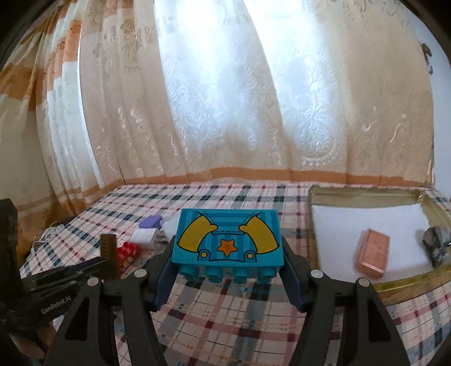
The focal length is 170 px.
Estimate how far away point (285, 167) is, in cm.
40.4
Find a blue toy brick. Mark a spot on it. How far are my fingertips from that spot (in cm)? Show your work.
Where the fingertips would meet: at (228, 241), depth ≈ 12.9 cm
Blue toy brick: at (238, 244), depth ≈ 9.4 cm
Ahead = object depth - fingertip depth = 9.4 - 12.9 = -3.5 cm
Right of the fingertips ≈ 0.5 cm
Down from the fingertips ≈ -0.8 cm
Straight-line distance = √(ahead² + right² + down²) = √((-3.5)² + 0.5² + (-0.8)²) = 3.6 cm
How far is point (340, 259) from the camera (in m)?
0.179
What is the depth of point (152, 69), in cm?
34.2
